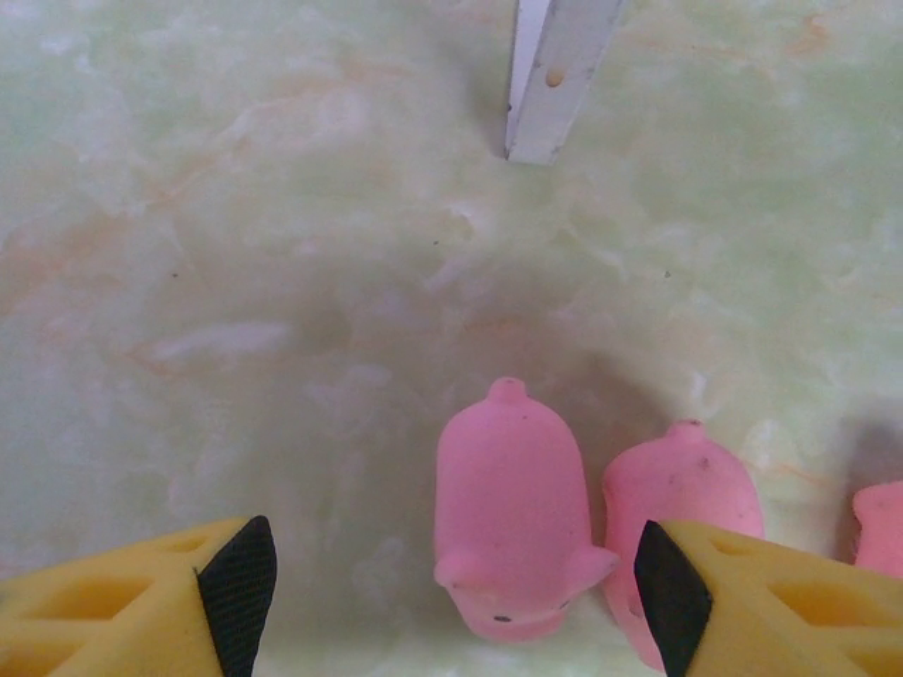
distance left right from fingers to the small rounded pink plastic pig at (515, 550)? Answer in a sentence. Answer: The lateral move that lines the hand up with the small rounded pink plastic pig at (515, 550) is 0.010m right.
How far do the arm's fingertips sit from the pink pig toy at (679, 476)? Reply in plain English. Answer: Straight-line range from the fingertips to the pink pig toy at (679, 476): 0.042m.
Where along the depth axis is the small rounded pink plastic pig at (515, 550), counting from the camera? Answer in a sentence. Answer: The distance from the camera to the small rounded pink plastic pig at (515, 550) is 0.097m.
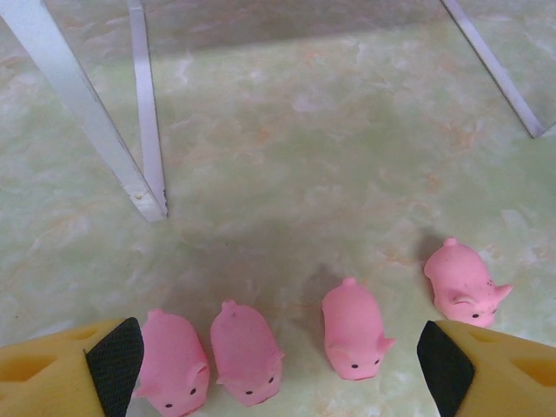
distance left right from fingers to the white shelf leg at (28, 17)? Answer in a sentence. Answer: The lateral move that lines the hand up with the white shelf leg at (28, 17) is 0.068m left.
How far do the arm's fingertips sit from the pink pig at (356, 343)? Reply in plain English. Answer: Straight-line range from the fingertips to the pink pig at (356, 343): 0.083m.
Where along the depth axis is the white shelf leg at (28, 17), counting from the camera? Answer in a sentence. Answer: The distance from the camera to the white shelf leg at (28, 17) is 0.090m.
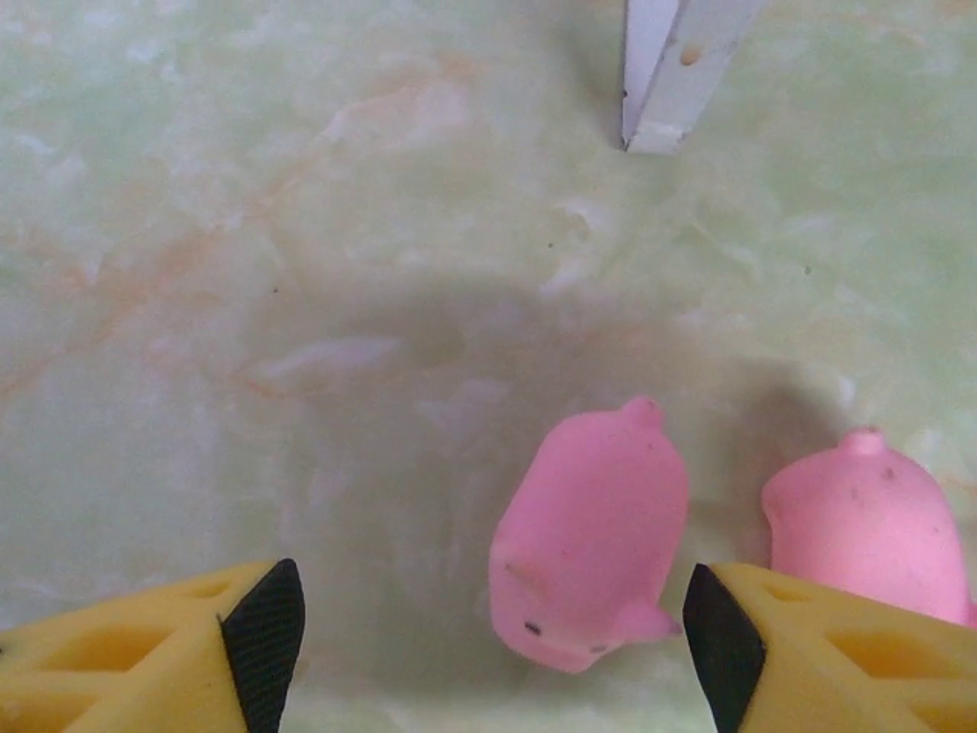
distance left right from fingers to the pink pig toy at (588, 533)? Answer in a sentence. Answer: The lateral move that lines the hand up with the pink pig toy at (588, 533) is 0.015m right.
Where along the depth axis is the pink pig toy at (588, 533), counting from the camera? Answer in a sentence. Answer: The distance from the camera to the pink pig toy at (588, 533) is 0.100m.
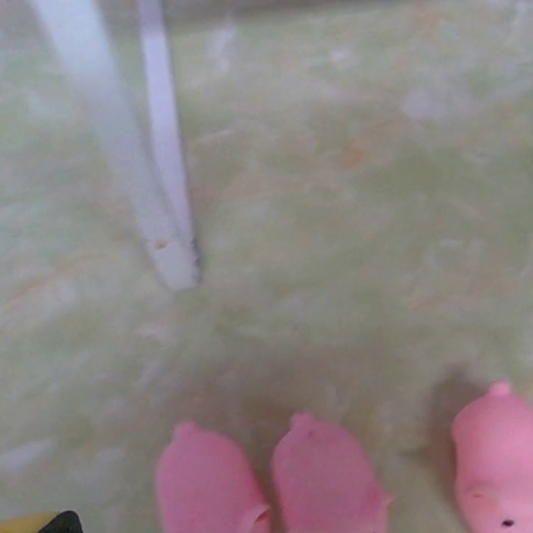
distance left right from fingers to the small rounded pink plastic pig at (508, 489)? Answer in a sentence. Answer: The lateral move that lines the hand up with the small rounded pink plastic pig at (508, 489) is 0.055m right.
Where along the depth axis is the small rounded pink plastic pig at (508, 489), counting from the camera? Answer in a sentence. Answer: The distance from the camera to the small rounded pink plastic pig at (508, 489) is 0.168m.
